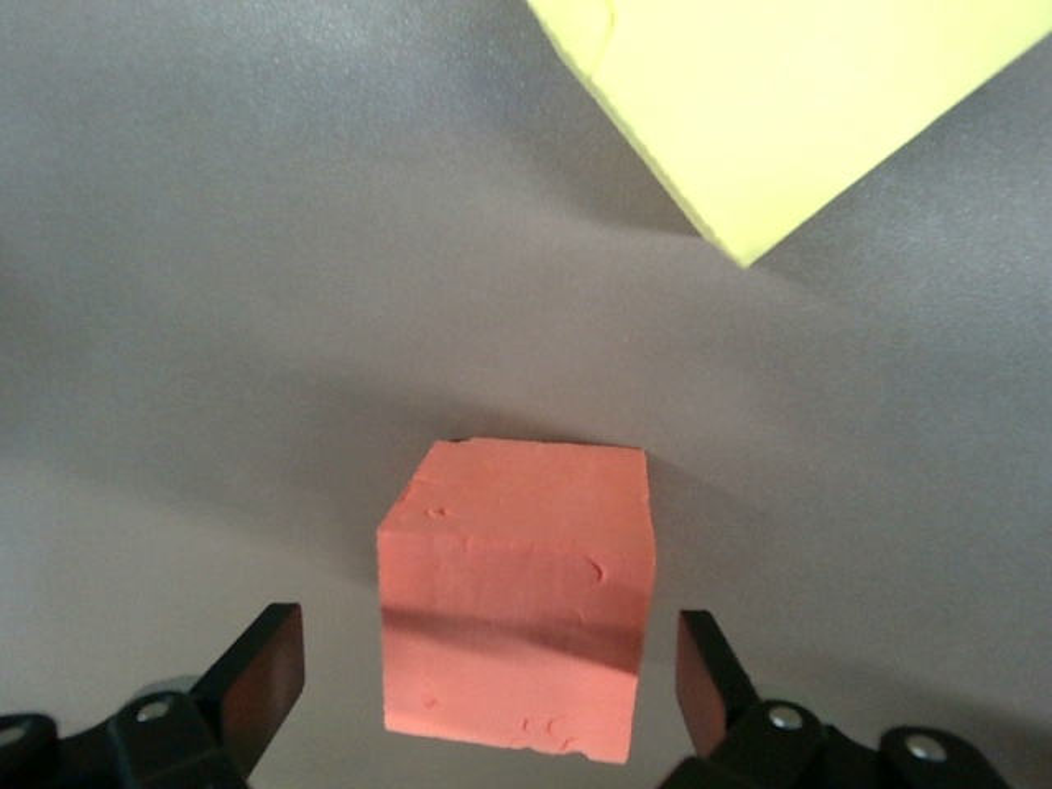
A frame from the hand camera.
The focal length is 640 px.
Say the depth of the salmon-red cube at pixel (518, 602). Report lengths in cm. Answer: approximately 14.1 centimetres
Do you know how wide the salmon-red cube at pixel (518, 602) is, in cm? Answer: approximately 6.1 centimetres
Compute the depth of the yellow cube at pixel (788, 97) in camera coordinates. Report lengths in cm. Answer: approximately 10.2 centimetres
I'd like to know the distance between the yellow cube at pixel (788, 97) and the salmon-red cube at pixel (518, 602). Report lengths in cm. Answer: approximately 11.1 centimetres
